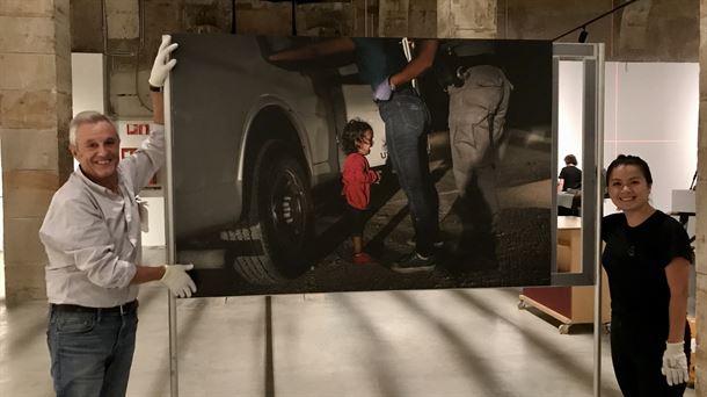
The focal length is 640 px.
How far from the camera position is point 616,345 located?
2969 millimetres

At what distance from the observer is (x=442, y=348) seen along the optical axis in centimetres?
576

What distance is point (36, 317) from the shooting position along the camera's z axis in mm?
7066

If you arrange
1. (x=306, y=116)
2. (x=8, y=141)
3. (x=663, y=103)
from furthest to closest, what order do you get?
(x=663, y=103) → (x=8, y=141) → (x=306, y=116)

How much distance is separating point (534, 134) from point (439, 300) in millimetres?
5038

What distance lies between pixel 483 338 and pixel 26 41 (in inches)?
246

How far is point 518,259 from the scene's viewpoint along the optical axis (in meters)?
3.13

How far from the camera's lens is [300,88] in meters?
2.83

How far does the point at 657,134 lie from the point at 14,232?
12024 mm

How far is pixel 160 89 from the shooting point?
9.26 ft

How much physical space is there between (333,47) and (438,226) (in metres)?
0.96

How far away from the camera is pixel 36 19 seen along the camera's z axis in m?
7.62

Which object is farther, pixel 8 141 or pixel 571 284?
pixel 8 141

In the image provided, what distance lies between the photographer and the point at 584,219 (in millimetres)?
3125

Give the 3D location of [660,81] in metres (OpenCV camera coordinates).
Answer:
(6.35, -2.41, 13.23)

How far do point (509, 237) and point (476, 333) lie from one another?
337cm

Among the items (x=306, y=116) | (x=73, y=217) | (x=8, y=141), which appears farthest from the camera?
(x=8, y=141)

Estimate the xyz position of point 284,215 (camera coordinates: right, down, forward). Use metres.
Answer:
(-0.31, 0.08, 2.89)

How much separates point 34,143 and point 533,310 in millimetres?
6239

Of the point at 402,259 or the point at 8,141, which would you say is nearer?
the point at 402,259

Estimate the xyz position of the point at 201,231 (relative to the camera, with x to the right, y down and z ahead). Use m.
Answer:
(-0.67, 0.15, 2.81)

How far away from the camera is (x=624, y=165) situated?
287cm

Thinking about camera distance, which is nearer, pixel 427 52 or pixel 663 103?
pixel 427 52
